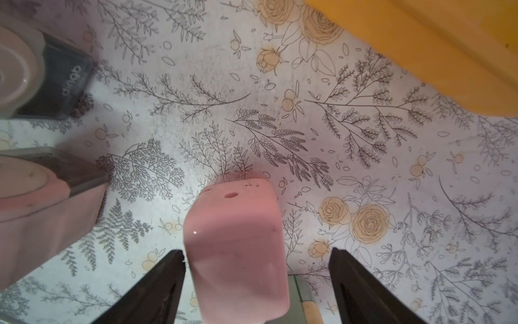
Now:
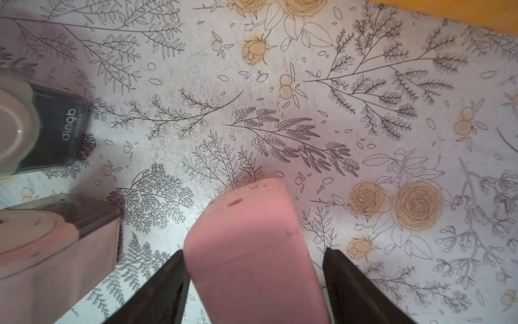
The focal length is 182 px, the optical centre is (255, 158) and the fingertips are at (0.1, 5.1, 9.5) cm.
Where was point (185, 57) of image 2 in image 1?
[203, 47]
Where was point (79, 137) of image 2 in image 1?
[77, 95]
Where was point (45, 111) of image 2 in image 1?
[51, 64]
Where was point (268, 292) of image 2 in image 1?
[246, 274]
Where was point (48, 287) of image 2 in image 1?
[33, 238]
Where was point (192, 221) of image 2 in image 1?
[179, 200]
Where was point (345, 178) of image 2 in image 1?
[320, 190]
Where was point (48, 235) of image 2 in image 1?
[42, 189]
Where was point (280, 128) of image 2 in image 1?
[276, 136]
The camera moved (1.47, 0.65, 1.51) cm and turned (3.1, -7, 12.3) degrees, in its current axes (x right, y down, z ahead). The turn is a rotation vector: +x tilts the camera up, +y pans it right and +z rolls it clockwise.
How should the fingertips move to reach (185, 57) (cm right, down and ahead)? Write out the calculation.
Match in image 1: (203, 47)
Lens distortion: small
With the camera's turn undone = (203, 47) rotated by (-3.1, 7, -12.3) degrees = (207, 74)
Shift in x = 207 - 185 = 22 px
Pixels from centre = 207 - 255 = -48 px
Depth = (focal length * move right - pixels from centre * move ahead) / shift = (182 * 1.47 - (-48) * 1.51) / 22 = (267.54 - (-72.48)) / 22 = 340.02 / 22 = 15.5 cm
Right of the camera: about -6.0 cm
Down from the camera: about -8.0 cm
From the fingertips = (right, down, depth) - fingertips = (-6.0, -8.0, 15.5) - (0.1, 5.1, 9.5) = (-6.1, -13.1, 6.0) cm
Would closing now pinch that exact spot? no
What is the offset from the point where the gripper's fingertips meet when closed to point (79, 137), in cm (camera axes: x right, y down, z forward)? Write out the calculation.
Match in image 1: (77, 95)
Lens distortion: small
With the camera's turn undone = (77, 95) rotated by (-3.1, 7, -12.3) degrees = (111, 144)
Shift in x = 111 - 79 = 32 px
Pixels from centre = 111 - 255 = -144 px
Depth = (focal length * move right - pixels from centre * move ahead) / shift = (182 * 1.47 - (-144) * 1.51) / 32 = (267.54 - (-217.44)) / 32 = 484.98 / 32 = 15.2 cm
Right of the camera: about -14.8 cm
Down from the camera: about -1.6 cm
From the fingertips = (right, down, depth) - fingertips = (-14.8, -1.6, 15.2) - (0.1, 5.1, 9.5) = (-14.9, -6.7, 5.7) cm
Would closing now pinch that exact spot? no
